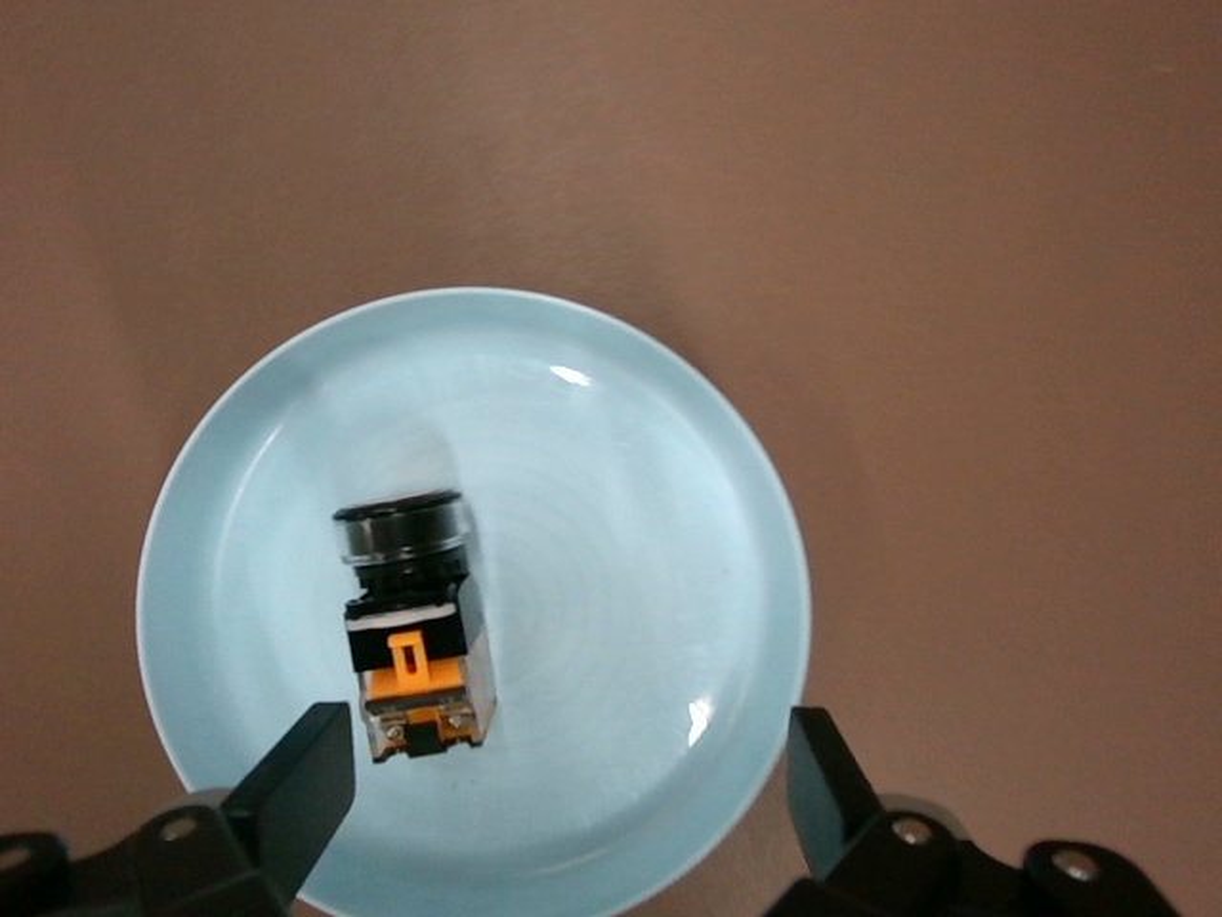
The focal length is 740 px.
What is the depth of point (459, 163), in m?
0.214
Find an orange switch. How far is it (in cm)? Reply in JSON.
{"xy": [411, 640], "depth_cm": 18.7}
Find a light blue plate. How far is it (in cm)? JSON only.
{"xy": [631, 497], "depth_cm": 22.1}
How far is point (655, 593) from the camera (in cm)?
22.3
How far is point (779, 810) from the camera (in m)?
0.235
